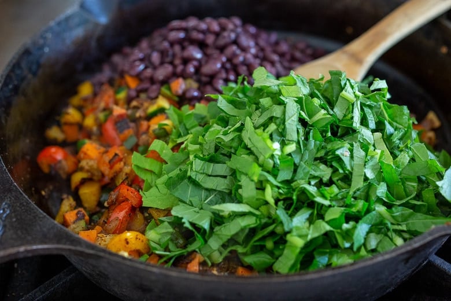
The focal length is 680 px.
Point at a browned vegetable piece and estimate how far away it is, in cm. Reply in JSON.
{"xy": [65, 208], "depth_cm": 39.0}
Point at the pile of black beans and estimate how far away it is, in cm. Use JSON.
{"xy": [203, 57], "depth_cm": 42.7}
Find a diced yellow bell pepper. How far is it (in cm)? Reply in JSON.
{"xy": [129, 243], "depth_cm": 32.5}
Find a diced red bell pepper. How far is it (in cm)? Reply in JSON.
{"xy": [56, 160], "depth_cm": 41.2}
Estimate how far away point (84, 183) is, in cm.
40.2
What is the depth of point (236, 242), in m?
0.316
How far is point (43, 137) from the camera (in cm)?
43.0
